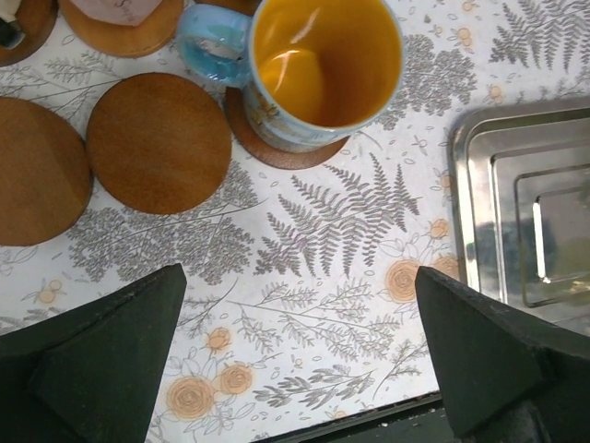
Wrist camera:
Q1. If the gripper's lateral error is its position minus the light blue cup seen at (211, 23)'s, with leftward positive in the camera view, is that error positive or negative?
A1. negative

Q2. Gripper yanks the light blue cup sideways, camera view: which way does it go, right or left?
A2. right

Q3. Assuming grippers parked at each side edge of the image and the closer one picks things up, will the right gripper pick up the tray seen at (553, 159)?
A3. yes

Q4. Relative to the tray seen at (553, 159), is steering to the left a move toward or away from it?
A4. away from

